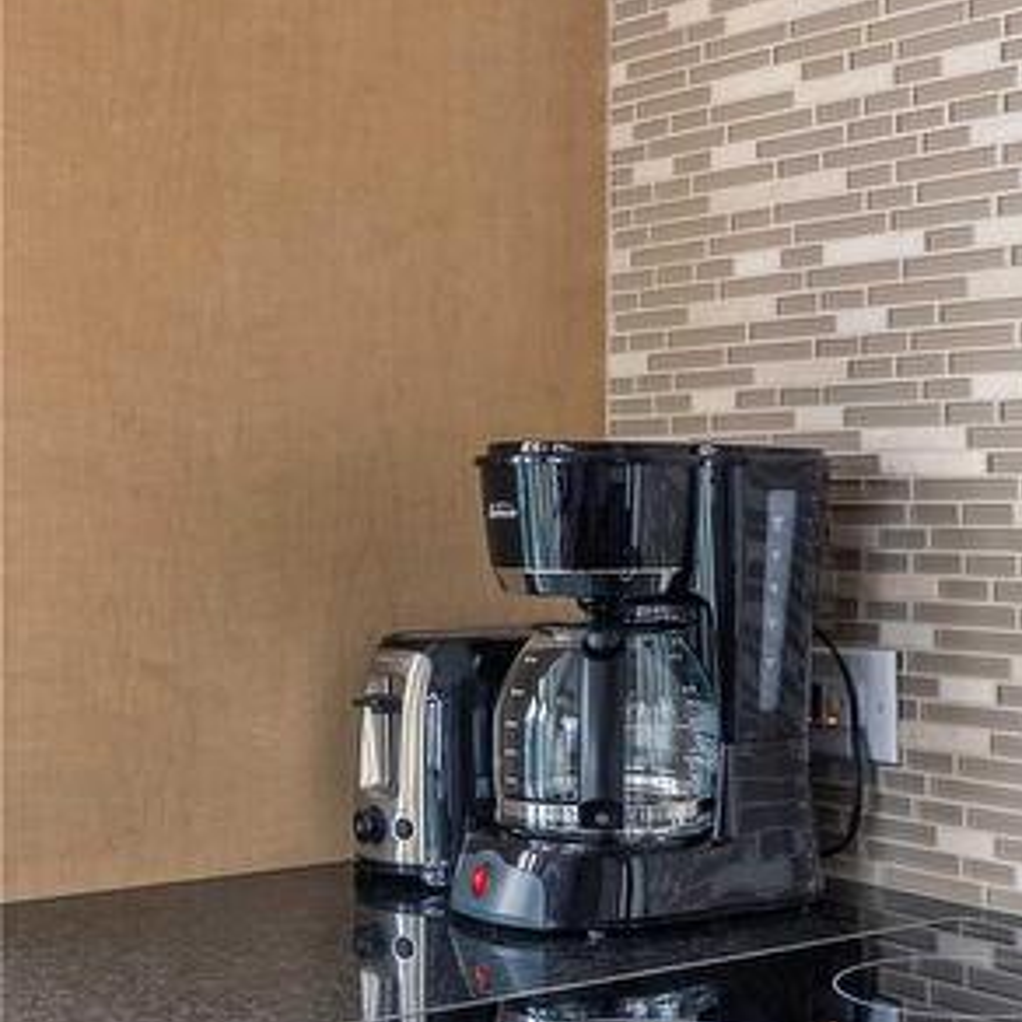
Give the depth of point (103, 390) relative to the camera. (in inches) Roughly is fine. Point (103, 390) sits about 77 in away.
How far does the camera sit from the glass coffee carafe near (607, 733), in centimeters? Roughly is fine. Maybe 185 cm.
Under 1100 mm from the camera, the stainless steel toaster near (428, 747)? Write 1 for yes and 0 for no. 0
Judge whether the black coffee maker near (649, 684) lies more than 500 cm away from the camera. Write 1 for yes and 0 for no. 0
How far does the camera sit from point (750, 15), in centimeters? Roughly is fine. The depth is 206 cm.
